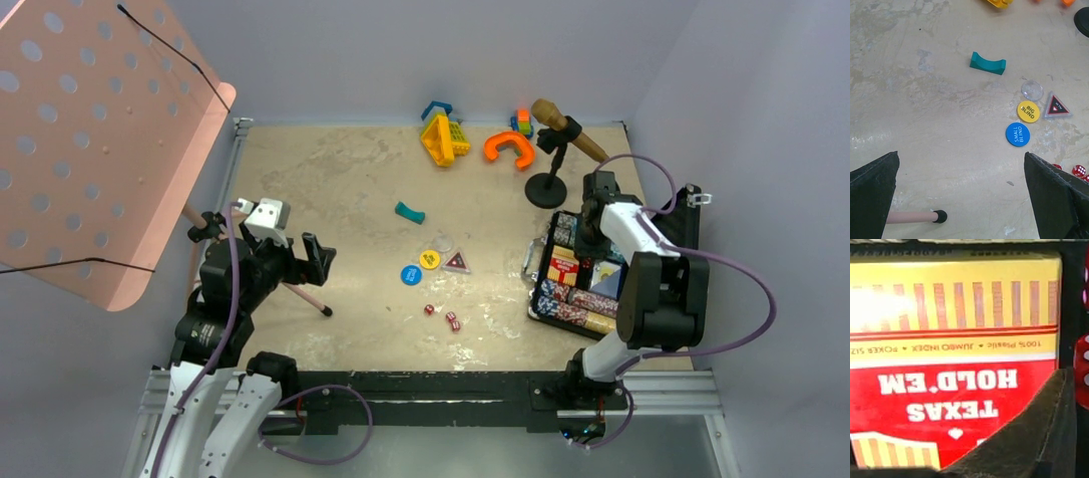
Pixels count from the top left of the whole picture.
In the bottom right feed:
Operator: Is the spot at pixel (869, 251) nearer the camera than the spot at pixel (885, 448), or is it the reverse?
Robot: the spot at pixel (869, 251)
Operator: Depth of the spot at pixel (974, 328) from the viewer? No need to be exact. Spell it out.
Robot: one hundred fifty-three millimetres
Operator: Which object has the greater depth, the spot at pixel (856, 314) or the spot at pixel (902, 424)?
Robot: the spot at pixel (902, 424)
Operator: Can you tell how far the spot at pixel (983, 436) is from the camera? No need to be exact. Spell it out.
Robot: one hundred seventy-eight millimetres
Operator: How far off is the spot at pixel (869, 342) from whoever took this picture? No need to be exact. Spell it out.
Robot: one hundred fifty-seven millimetres
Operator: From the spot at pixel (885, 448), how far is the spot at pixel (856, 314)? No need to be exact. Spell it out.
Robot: fifty-one millimetres
